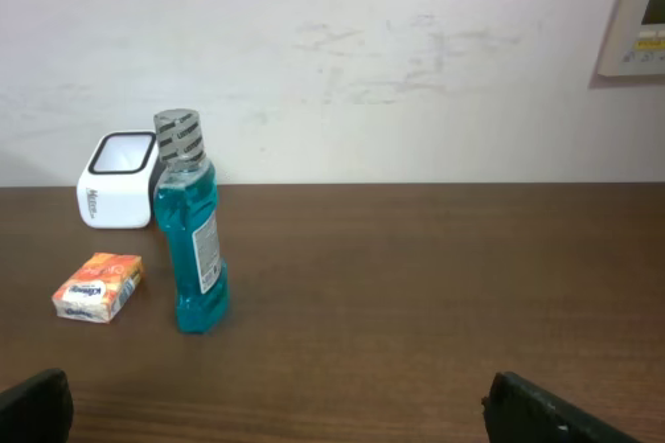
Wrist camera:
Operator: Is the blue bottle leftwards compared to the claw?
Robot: Yes
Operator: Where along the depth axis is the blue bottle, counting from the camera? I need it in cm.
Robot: 29.7 cm from the camera.
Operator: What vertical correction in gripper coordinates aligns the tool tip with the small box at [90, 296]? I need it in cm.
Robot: It's 13.4 cm down in the gripper's frame.
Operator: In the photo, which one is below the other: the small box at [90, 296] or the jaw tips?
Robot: In the photo, the jaw tips are below the small box at [90, 296].
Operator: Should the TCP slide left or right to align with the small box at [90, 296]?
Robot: I'd say left.
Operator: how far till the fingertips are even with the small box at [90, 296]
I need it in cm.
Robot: 24.6 cm ahead.
